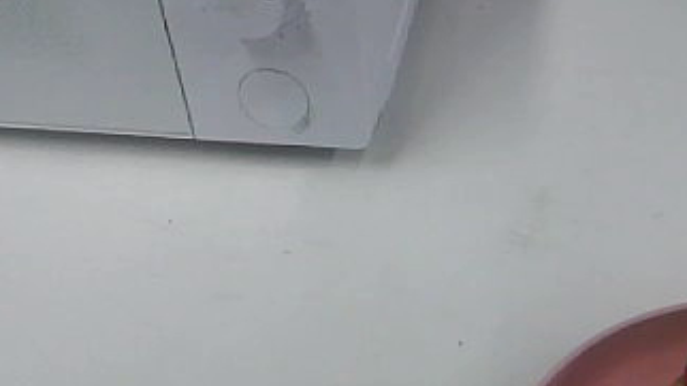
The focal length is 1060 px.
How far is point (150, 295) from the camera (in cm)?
49.9
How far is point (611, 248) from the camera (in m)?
0.499
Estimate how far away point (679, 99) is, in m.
0.569
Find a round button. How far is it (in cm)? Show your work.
Location: (274, 99)
Endpoints: (240, 90), (310, 108)
Span in pixels = √((310 − 240)² + (108 − 90)²) = 72 px
Real span ≈ 3.5 cm
Depth = focal length × real span ÷ span in pixels = 1060 × 3.5 ÷ 72 = 51.5 cm
